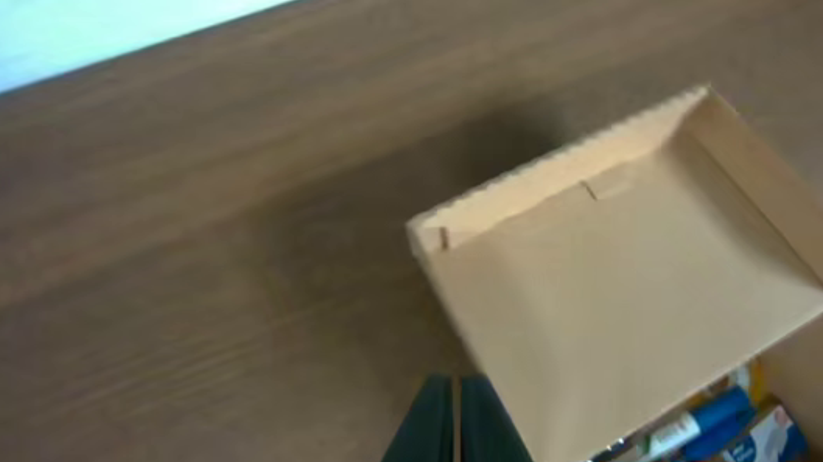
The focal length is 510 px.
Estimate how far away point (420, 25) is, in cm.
40.9
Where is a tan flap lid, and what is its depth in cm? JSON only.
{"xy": [623, 277], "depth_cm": 28.5}
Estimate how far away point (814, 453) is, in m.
0.340
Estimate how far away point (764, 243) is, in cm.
29.0
